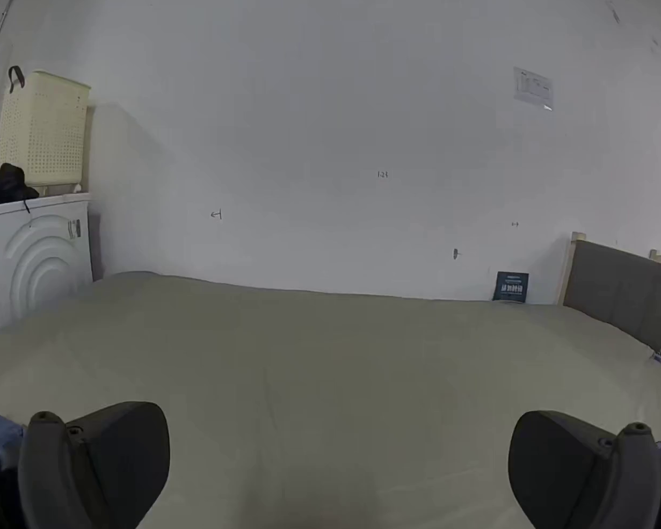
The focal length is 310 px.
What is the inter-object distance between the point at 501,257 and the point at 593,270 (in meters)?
0.414

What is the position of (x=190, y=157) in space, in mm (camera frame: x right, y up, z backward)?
(-557, 423, -1085)

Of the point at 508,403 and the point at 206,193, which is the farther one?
the point at 206,193

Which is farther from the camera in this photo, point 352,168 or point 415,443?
point 352,168

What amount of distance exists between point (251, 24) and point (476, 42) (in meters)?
0.930

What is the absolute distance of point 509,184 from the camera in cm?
110.2

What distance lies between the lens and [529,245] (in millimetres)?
1159

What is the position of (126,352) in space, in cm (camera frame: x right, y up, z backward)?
(-46.0, -19.6, -57.0)

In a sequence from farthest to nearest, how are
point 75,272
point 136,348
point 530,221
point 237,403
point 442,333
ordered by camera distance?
point 530,221 > point 75,272 > point 442,333 > point 136,348 > point 237,403

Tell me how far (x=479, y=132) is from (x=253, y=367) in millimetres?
1155

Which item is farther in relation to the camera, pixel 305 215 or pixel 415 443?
pixel 305 215

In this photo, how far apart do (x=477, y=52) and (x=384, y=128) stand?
1.811 feet

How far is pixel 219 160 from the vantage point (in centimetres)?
109.0

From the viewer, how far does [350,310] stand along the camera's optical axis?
3.184 ft

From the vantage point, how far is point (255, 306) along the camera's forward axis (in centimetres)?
93.5

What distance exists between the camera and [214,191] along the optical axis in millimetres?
1117

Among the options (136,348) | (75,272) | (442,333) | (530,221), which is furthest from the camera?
(530,221)

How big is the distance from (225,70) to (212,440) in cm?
121.8

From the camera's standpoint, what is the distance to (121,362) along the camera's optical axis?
531mm

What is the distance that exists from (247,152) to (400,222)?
0.643m

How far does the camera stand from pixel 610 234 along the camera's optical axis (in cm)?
113.8

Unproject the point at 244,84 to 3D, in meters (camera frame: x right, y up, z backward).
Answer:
(-0.338, 0.693, -1.019)

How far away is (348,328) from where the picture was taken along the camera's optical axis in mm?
834
